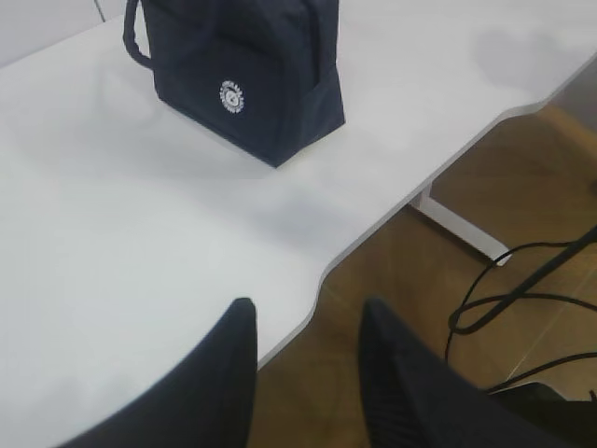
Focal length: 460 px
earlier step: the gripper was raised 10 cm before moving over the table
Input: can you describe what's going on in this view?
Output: a dark fabric bag with a small round white logo sits on a white table. below the table there's a brown floor with some black cables and a white metal table leg or foot. two dark, blurry gripper fingers poke in from the bottom edge.
Input: Quick one: the point at 34,398 or the point at 249,77, which is farther out from the camera?
Output: the point at 249,77
Input: Can you tell how far the point at 283,427 is from the camera?
Output: approx. 102.4 cm
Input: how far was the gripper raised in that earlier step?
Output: 10 cm
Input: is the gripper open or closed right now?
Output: open, with a gap between the fingers
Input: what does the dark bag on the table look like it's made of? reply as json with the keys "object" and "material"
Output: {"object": "dark bag", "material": "fabric"}
Input: Determine the additional camera distance of the point at 561,180 over the lunch bag at 246,74.
Output: approx. 98.4 cm
